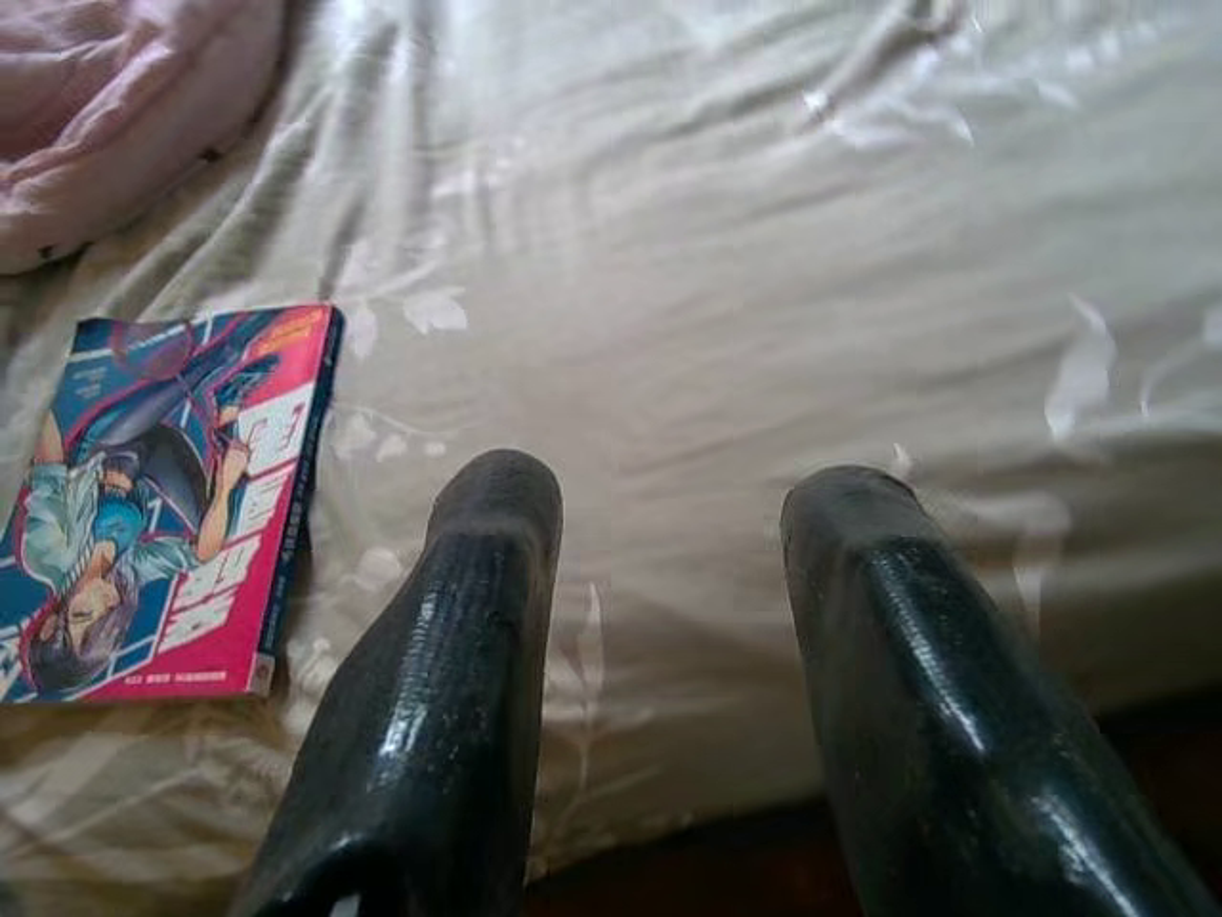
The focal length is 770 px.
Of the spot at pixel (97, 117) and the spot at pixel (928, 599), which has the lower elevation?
the spot at pixel (97, 117)
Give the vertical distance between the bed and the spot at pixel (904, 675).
~9.3 inches
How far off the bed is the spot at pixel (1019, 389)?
~0.0 inches
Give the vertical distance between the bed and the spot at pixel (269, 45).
~0.9 inches
